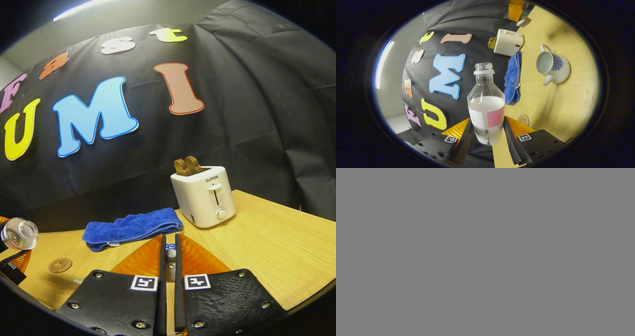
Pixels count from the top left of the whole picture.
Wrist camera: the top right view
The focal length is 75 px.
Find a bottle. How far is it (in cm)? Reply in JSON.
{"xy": [486, 105], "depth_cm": 9.3}
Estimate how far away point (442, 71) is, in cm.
52.9
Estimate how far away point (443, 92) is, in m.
0.528
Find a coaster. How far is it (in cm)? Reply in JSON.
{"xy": [523, 119], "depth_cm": 24.7}
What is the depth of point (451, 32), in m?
0.544
